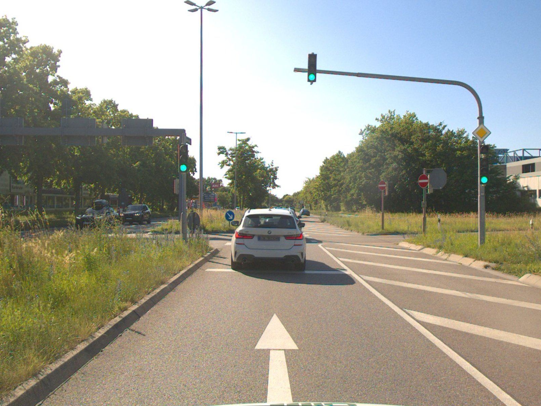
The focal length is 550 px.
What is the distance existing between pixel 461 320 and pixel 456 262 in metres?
9.04

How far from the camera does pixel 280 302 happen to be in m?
8.72

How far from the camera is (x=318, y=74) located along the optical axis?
1678cm

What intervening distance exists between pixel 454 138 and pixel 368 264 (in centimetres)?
6162

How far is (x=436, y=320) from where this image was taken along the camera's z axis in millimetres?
7521

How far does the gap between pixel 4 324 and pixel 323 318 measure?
398cm

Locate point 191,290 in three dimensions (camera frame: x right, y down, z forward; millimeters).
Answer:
(-1421, 1489, 9852)

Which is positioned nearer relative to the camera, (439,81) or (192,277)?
(192,277)

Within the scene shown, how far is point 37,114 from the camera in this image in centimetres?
4569

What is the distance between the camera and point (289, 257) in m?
12.1

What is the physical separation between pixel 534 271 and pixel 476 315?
18.0 ft

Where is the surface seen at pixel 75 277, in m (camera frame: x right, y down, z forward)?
(-2.88, 1.05, 8.17)

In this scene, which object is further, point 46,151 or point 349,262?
point 46,151

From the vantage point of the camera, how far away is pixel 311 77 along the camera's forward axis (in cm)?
1675

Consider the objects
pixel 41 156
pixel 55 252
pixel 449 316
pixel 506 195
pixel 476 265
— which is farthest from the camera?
pixel 506 195

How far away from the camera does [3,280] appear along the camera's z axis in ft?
24.8

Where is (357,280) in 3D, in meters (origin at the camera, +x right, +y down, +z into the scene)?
(1.84, 1.56, 11.45)

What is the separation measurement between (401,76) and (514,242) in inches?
234

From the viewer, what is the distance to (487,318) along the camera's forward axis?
307 inches

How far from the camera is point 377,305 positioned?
28.6ft

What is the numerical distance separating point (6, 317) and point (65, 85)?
175 ft

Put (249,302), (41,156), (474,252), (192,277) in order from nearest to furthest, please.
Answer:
(249,302) → (192,277) → (474,252) → (41,156)

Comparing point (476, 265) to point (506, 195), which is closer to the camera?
point (476, 265)
